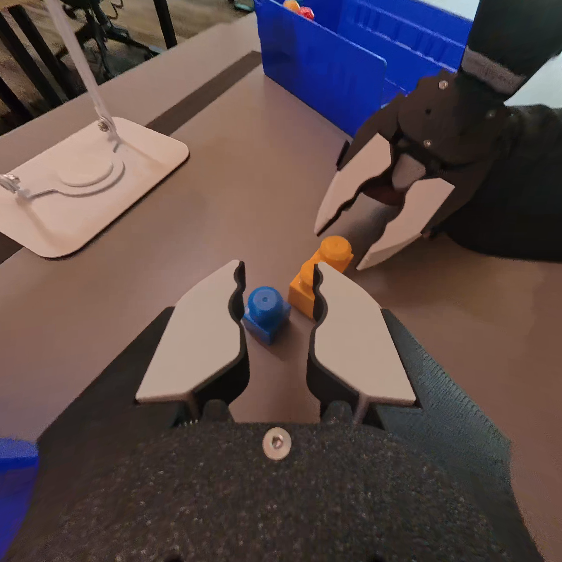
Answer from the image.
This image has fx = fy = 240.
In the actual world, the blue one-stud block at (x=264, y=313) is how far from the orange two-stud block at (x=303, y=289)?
~4.6 cm
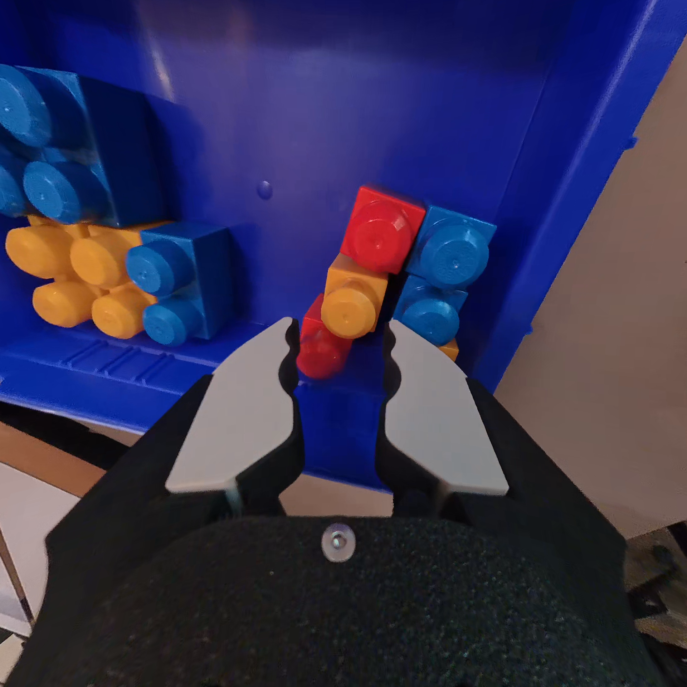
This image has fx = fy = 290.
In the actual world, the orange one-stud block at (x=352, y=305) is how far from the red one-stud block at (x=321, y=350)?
~3.3 cm
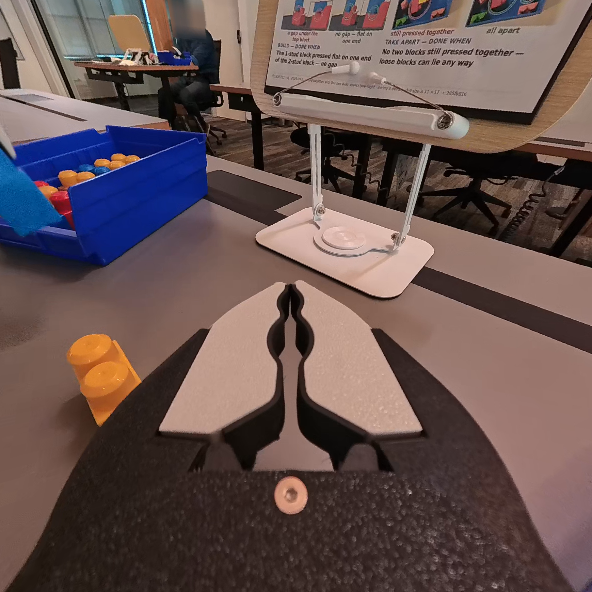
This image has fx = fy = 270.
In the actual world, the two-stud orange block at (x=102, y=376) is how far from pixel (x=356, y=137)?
~209.6 cm
